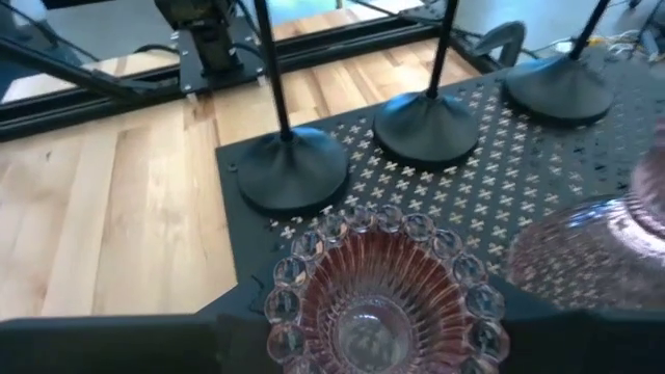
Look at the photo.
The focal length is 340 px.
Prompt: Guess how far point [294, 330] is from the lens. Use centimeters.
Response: 7.0 centimeters

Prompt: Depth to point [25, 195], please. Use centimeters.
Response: 40.3 centimeters

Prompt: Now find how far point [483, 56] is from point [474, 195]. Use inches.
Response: 15.3 inches

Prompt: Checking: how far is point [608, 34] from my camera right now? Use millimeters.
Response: 2024 millimeters

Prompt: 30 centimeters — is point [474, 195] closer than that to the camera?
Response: yes

